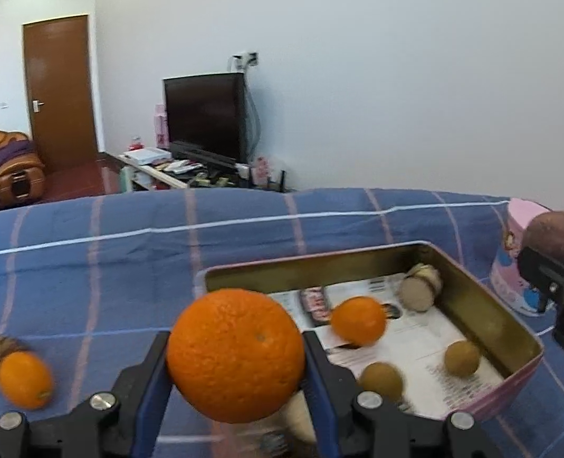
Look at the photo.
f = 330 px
brown fruit (x, y) ... x=2, y=351
larger camera distance the loose small orange at x=25, y=380 or point x=323, y=91 ... point x=323, y=91
camera depth of the blue checked cloth at x=86, y=277 ... 0.234 metres
